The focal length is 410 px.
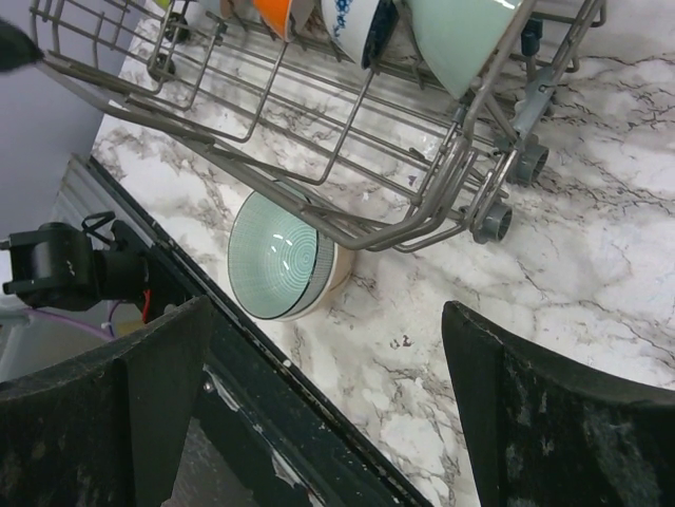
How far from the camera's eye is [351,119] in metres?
0.347

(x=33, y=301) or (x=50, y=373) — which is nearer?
(x=50, y=373)

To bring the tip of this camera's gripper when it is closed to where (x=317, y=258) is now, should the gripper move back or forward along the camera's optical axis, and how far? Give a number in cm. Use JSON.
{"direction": "forward", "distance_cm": 14.5}

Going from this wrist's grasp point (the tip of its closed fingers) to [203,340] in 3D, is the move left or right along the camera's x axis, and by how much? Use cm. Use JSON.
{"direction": "left", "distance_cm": 4.1}

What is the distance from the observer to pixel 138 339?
10.4cm

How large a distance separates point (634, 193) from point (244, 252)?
29.8 cm

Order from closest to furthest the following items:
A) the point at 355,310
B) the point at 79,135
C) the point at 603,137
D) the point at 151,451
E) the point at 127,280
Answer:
the point at 151,451 → the point at 603,137 → the point at 355,310 → the point at 127,280 → the point at 79,135

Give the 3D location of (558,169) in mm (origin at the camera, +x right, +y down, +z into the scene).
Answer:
(155, -62, 292)

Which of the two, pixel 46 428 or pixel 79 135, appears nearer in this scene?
pixel 46 428

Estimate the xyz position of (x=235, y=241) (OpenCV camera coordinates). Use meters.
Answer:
(-0.094, -0.014, 0.368)

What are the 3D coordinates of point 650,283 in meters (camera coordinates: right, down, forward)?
(0.197, 0.017, 0.260)

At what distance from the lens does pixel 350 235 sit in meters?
0.199

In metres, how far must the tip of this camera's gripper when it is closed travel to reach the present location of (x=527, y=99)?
0.173

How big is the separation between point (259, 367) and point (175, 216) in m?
0.228

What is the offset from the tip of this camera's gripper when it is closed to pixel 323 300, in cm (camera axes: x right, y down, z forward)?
(-1.1, 2.2, 24.5)

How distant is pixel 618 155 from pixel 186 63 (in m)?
0.497

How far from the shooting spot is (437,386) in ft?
1.083

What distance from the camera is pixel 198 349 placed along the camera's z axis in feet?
0.447

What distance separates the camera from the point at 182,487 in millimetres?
484

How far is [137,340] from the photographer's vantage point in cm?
10.3

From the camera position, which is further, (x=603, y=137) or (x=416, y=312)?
(x=416, y=312)

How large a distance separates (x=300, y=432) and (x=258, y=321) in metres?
0.118

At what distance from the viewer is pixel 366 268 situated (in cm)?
37.1

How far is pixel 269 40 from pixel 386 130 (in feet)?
0.628

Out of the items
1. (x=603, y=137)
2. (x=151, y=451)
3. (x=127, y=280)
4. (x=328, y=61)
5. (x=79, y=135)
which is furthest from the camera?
(x=79, y=135)

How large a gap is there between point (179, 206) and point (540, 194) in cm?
41.4

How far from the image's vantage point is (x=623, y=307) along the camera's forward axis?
0.874 ft
